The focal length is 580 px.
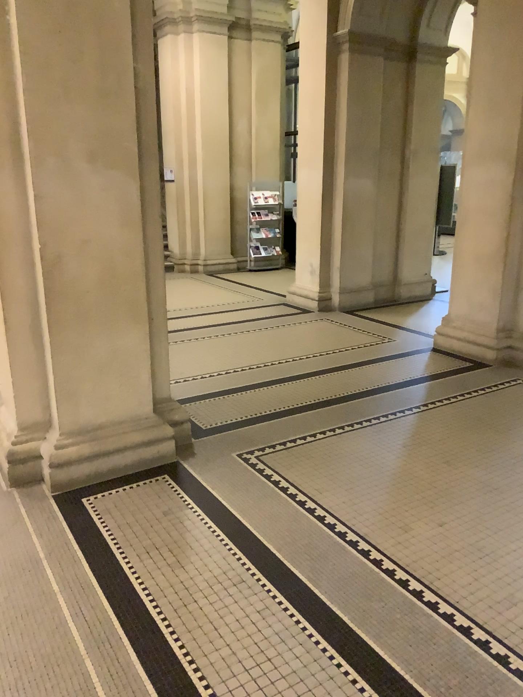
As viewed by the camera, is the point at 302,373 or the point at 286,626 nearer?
the point at 286,626

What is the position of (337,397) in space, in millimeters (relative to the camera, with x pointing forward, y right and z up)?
(4430, 590, -433)

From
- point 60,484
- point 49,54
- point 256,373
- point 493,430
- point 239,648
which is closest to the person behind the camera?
point 239,648

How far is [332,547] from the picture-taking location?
2617mm

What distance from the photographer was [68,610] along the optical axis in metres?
2.23

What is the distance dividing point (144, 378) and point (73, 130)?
1.38m

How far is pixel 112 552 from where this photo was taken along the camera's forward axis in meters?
2.58

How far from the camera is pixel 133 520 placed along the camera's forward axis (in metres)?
2.82

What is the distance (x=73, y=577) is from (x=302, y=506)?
1131 millimetres

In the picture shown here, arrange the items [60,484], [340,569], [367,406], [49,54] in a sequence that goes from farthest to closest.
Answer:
[367,406]
[60,484]
[49,54]
[340,569]

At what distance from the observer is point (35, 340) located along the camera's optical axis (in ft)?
10.2

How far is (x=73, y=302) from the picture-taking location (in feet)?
9.91

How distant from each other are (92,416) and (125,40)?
6.53 ft

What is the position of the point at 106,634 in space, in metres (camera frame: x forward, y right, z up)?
(2.11, -0.56, -1.07)

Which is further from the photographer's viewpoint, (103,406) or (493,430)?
(493,430)

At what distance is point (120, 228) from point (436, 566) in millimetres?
2258

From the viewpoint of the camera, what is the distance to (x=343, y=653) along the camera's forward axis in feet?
6.61

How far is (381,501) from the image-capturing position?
2.99 m

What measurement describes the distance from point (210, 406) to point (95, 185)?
6.19 ft

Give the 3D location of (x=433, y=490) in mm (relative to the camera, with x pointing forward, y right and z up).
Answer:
(3094, 920, -796)

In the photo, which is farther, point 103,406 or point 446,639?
point 103,406

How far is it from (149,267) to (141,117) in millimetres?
815

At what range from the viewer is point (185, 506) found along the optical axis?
2.95 metres
